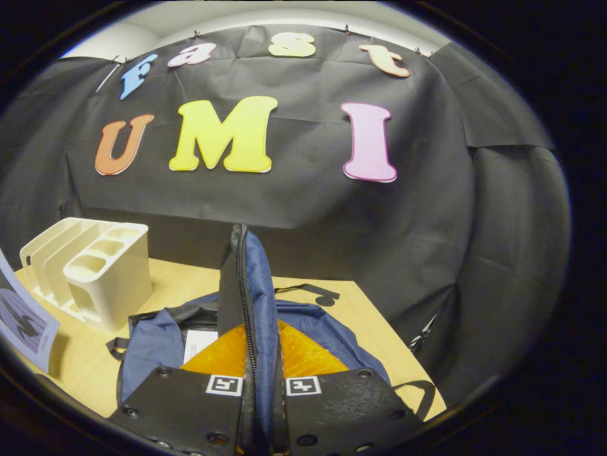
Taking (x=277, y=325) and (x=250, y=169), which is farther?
(x=250, y=169)

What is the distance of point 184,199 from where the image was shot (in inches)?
22.25

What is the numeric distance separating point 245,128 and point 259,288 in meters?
0.590

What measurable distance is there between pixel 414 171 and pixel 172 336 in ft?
2.495

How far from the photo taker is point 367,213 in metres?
0.587

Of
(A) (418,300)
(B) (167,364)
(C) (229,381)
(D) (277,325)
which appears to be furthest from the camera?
(A) (418,300)

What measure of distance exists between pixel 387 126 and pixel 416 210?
0.969 ft

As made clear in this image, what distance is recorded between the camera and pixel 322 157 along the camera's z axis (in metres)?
0.553

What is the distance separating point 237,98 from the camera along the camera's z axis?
54.1 centimetres

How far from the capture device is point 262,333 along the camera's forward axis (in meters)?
0.105

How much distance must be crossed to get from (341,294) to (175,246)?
0.553m

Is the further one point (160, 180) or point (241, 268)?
point (160, 180)

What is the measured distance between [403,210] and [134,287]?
2.404 feet

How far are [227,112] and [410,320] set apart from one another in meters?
1.054

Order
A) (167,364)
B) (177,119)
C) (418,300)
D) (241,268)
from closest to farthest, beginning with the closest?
1. (241,268)
2. (167,364)
3. (177,119)
4. (418,300)

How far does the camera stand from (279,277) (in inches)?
24.98

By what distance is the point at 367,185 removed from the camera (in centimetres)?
55.8

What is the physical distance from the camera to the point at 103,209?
536 millimetres

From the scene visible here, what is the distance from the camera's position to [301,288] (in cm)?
58.7

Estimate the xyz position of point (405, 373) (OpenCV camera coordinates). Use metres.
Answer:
(0.217, 0.292, 0.261)

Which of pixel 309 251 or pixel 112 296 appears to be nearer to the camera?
pixel 112 296

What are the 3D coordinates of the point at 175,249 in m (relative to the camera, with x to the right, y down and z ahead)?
(-0.415, 0.072, 0.585)

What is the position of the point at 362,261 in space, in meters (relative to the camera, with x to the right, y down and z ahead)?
(0.192, 0.116, 0.640)
